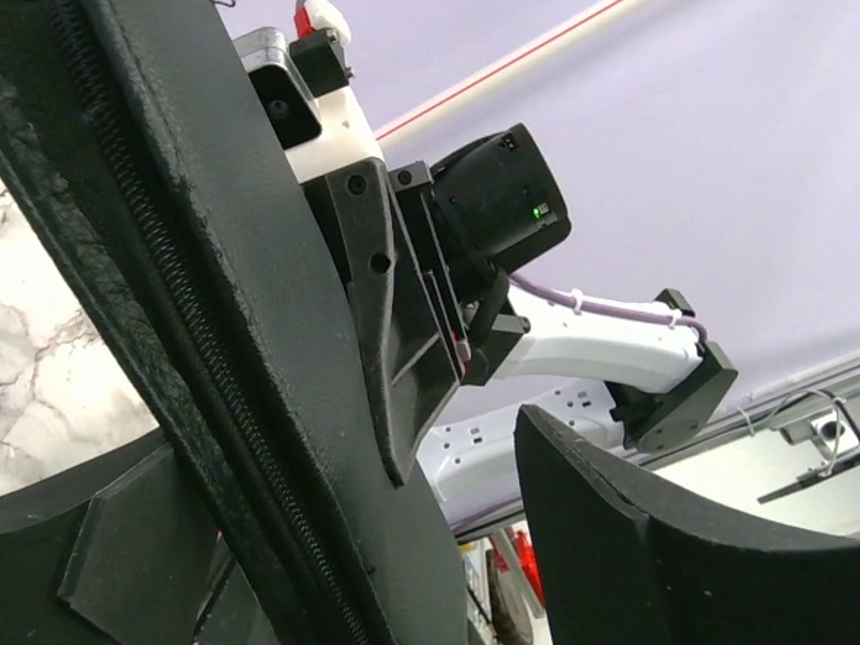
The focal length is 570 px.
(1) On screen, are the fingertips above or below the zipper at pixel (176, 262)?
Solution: below
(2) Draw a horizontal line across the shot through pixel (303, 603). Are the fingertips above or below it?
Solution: above
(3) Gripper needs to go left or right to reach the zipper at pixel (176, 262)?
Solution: left
